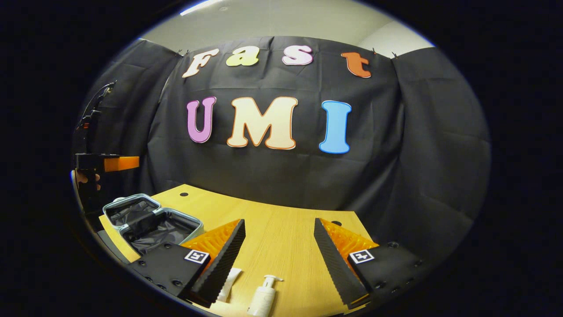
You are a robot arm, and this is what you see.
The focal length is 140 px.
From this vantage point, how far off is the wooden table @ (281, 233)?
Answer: about 51.1 centimeters
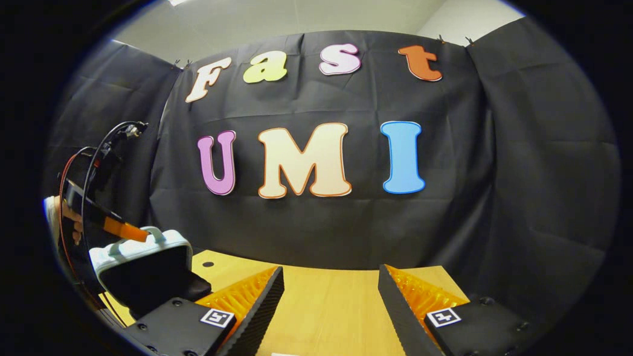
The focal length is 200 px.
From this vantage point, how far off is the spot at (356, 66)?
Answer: about 76.1 centimeters
